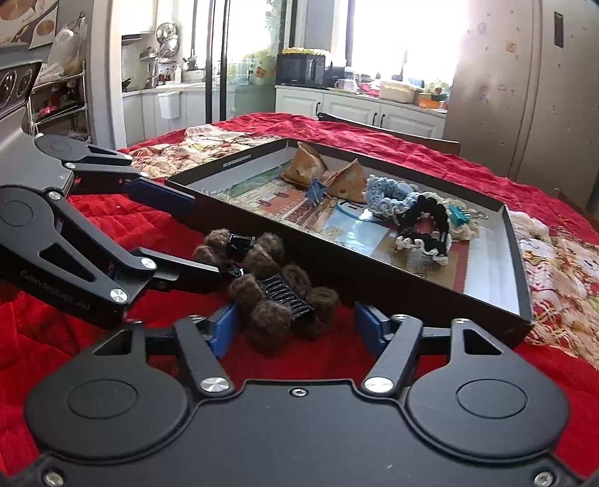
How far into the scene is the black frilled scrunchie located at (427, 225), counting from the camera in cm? 23.7
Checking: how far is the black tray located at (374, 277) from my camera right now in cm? 15.9
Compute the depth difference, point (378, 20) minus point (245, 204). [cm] 144.6
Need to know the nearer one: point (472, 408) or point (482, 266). point (472, 408)
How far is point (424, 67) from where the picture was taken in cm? 169.7
